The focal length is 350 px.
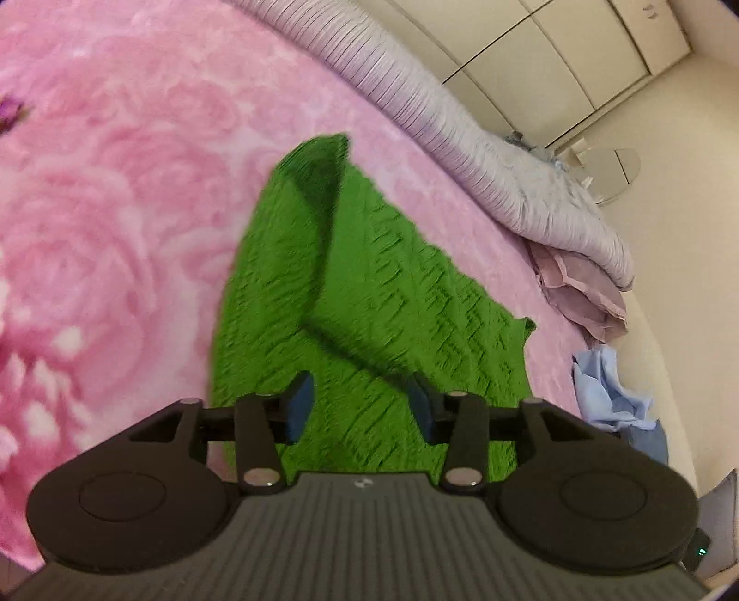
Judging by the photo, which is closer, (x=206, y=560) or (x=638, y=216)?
(x=206, y=560)

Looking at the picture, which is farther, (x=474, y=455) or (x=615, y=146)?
(x=615, y=146)

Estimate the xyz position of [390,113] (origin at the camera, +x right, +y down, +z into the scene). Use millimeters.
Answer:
(57, -388, 660)

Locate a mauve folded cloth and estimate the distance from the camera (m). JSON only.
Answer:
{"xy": [582, 291], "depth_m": 0.870}

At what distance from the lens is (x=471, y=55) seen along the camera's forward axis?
1.582 m

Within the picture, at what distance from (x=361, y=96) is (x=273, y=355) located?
631mm

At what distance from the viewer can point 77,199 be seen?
0.141 m

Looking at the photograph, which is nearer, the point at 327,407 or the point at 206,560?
the point at 206,560

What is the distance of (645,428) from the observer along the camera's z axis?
1.875 ft

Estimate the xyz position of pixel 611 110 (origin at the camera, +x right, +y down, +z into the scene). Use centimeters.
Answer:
(171.6, -129.5, 167.0)

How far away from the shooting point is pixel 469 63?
1.626m

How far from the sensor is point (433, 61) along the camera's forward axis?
164.0 centimetres

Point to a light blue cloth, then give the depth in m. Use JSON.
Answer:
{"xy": [609, 388], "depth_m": 0.705}

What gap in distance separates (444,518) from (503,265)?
74.2 centimetres

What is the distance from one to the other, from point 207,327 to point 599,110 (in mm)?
2626

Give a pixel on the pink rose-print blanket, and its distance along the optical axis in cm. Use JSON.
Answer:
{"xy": [115, 222], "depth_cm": 15.7}

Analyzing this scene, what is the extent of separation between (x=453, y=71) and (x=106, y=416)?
217.9 cm

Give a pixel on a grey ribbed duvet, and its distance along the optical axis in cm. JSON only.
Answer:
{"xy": [485, 153], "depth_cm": 76.2}

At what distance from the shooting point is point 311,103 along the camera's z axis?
452mm

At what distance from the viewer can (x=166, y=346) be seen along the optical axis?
0.492 ft

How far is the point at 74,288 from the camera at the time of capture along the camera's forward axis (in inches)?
4.85
